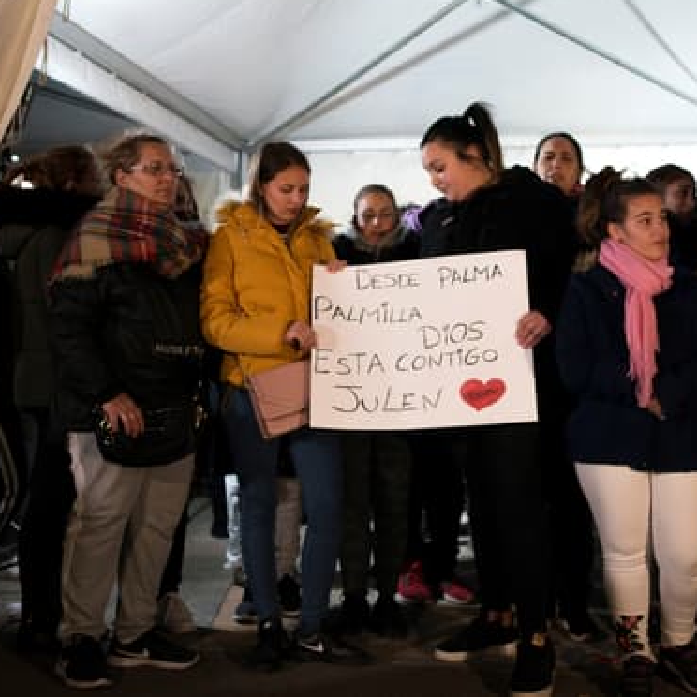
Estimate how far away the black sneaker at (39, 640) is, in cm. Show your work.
Edge pixels: (14, 640), (58, 640)
True span parallel to the image plane: about 15.0 cm
Apparent span = 58 - 14 = 44 px
Focal length: about 980 px
Distance from the camera = focal length * true span / apparent span = 980 * 15.0 / 44 = 334.1 cm
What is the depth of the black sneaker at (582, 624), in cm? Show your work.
Edge pixels: (560, 613), (606, 636)
True span parallel to the image plane: about 18.3 cm
Apparent span = sqrt((606 - 560)^2 + (636 - 613)^2) = 51 px
Distance from the camera = focal length * true span / apparent span = 980 * 18.3 / 51 = 351.6 cm
